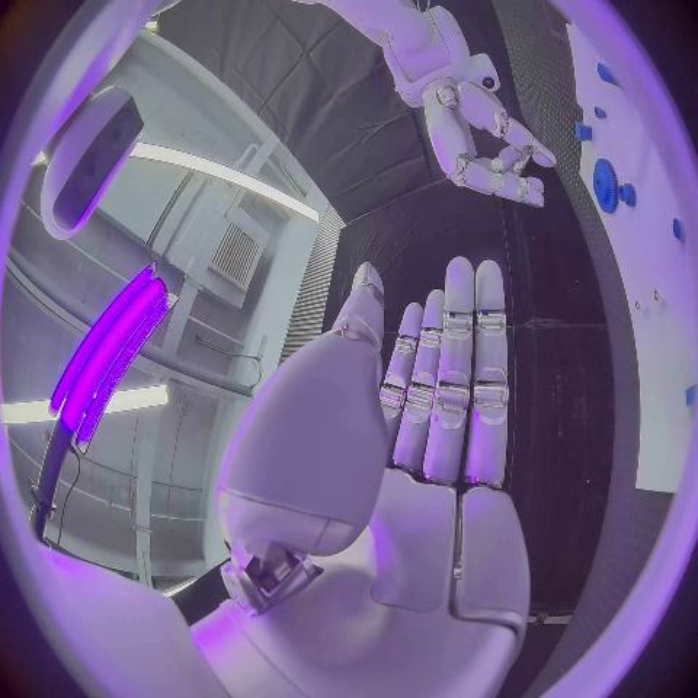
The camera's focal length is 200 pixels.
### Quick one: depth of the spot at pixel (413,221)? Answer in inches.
Roughly 38.9in from the viewpoint.

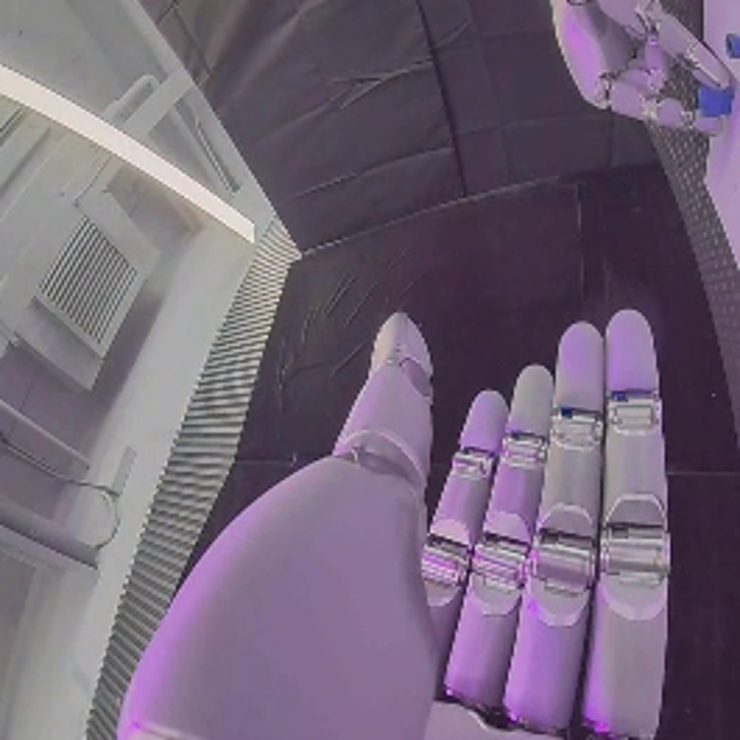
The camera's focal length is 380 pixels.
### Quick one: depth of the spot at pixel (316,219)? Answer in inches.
Roughly 57.9in from the viewpoint.

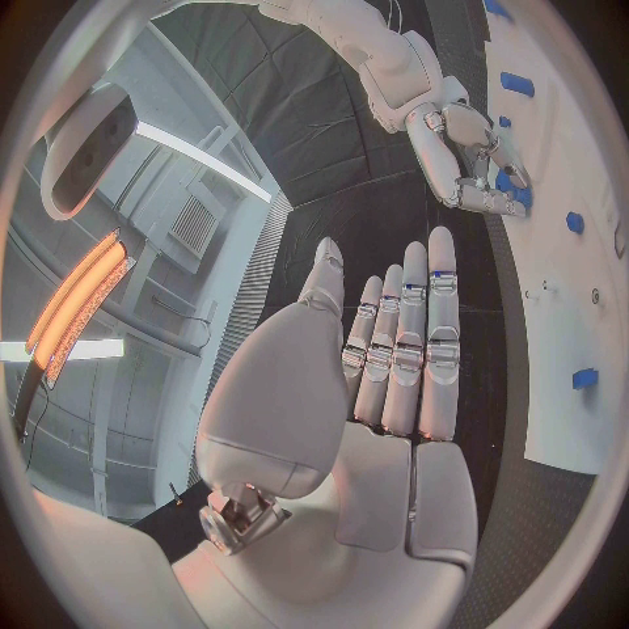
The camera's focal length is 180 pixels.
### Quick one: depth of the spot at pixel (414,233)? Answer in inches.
Roughly 31.0in from the viewpoint.

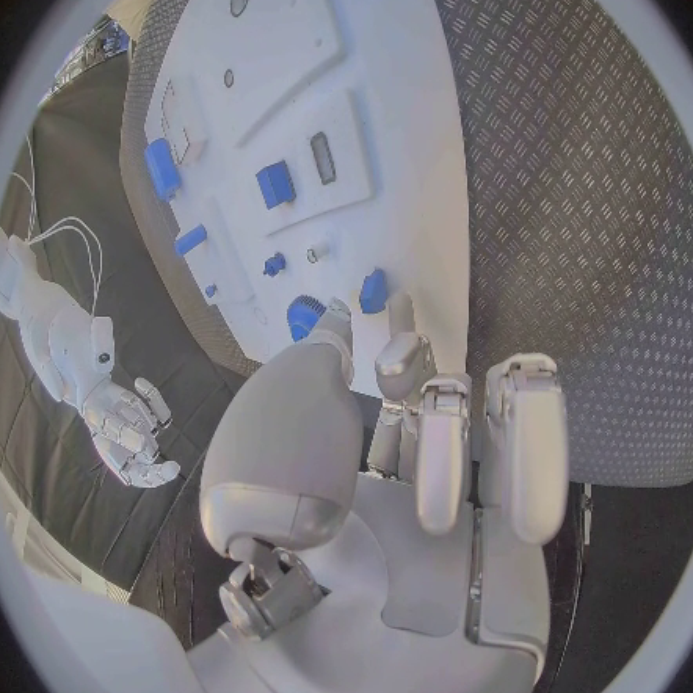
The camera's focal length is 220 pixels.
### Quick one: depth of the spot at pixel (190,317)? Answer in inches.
Roughly 19.1in from the viewpoint.

